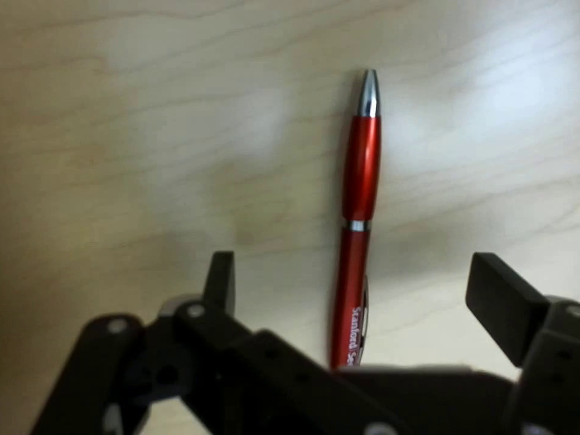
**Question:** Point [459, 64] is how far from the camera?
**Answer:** Roughly 6.3 inches

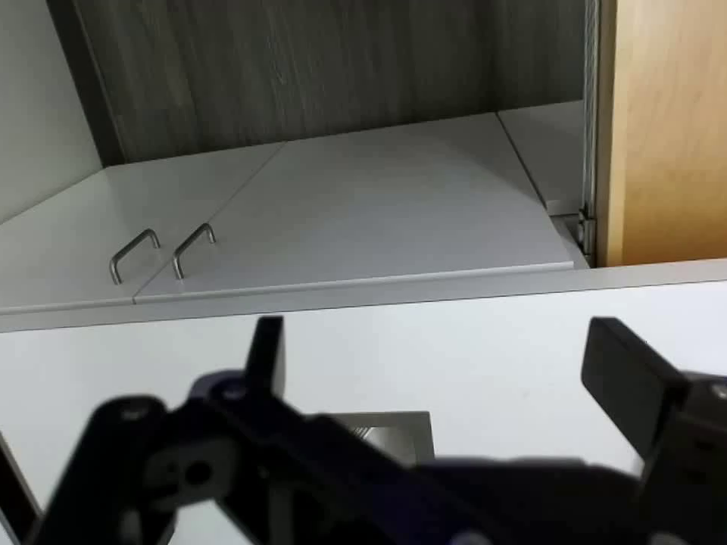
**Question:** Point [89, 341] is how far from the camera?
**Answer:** Roughly 20.7 inches

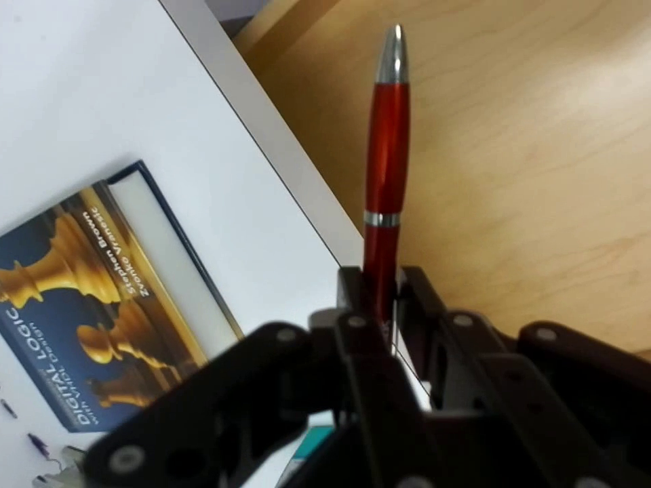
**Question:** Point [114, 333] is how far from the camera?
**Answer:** Roughly 14.2 inches

